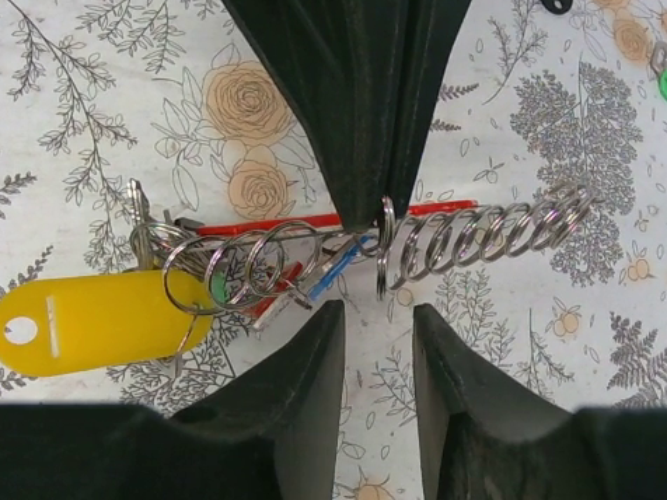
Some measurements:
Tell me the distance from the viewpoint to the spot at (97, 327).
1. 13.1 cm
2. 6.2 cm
1
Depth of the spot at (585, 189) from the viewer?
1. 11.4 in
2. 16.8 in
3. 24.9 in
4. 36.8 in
1
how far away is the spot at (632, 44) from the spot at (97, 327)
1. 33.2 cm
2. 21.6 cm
1
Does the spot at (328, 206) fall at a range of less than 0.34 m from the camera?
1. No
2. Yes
2
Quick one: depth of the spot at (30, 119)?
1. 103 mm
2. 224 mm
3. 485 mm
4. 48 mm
2
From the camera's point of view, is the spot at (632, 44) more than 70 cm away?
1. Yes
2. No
2
